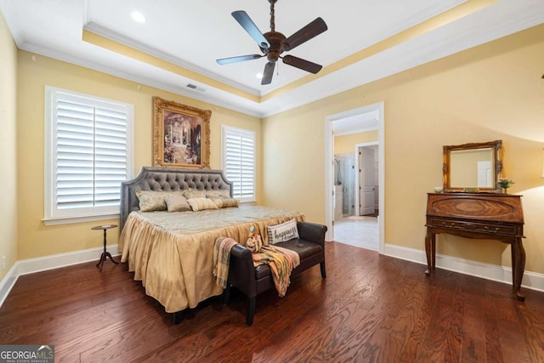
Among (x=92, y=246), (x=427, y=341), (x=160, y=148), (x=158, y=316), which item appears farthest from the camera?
(x=160, y=148)

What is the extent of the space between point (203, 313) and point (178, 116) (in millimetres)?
3427

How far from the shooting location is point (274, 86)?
14.3 ft

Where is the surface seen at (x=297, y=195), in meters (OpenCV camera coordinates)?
(0.58, 0.32, 4.73)

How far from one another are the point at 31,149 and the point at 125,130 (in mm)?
1091

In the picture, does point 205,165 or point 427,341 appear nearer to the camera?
point 427,341

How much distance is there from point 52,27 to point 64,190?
1991mm

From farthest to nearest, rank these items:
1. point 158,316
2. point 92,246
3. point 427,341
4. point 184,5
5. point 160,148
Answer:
point 160,148
point 92,246
point 184,5
point 158,316
point 427,341

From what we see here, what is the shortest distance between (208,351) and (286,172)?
3.84m

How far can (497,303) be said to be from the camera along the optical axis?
2053mm

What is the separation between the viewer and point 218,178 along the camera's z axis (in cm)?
450

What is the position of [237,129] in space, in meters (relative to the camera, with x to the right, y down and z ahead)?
(-0.81, -1.23, 5.01)

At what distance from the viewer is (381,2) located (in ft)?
7.71

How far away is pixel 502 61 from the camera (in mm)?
2467

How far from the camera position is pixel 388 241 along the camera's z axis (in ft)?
11.0

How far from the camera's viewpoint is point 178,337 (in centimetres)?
162

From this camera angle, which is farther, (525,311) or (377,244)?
(377,244)

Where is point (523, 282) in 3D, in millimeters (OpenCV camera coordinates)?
(2818, 1135, 2375)

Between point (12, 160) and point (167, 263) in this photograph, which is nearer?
point (167, 263)

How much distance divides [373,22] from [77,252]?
16.6ft

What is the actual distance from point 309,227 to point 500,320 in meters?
1.82

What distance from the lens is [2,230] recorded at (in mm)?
2115

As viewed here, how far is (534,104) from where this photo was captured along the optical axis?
232 centimetres
